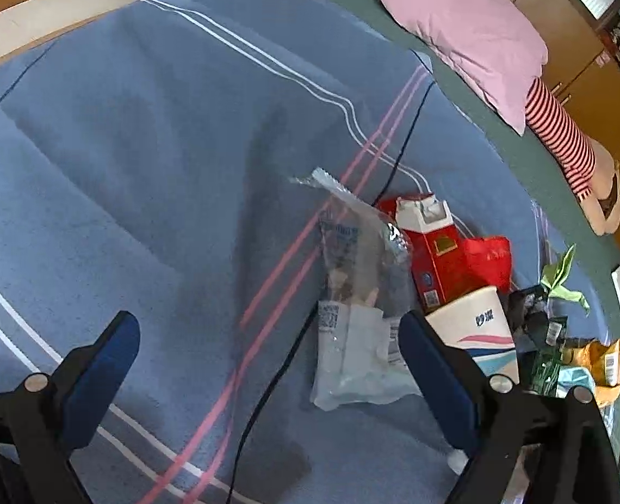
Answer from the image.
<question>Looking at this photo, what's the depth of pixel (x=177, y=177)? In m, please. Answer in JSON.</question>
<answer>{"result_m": 0.19}</answer>
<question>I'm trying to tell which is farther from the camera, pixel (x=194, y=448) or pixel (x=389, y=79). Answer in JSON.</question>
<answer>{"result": "pixel (x=389, y=79)"}</answer>
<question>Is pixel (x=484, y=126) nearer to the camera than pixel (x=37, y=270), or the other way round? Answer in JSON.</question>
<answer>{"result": "pixel (x=37, y=270)"}</answer>
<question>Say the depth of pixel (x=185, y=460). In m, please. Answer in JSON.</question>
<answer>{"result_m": 0.13}</answer>
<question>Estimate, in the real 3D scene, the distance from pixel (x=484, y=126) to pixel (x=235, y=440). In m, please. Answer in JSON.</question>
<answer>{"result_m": 0.64}</answer>
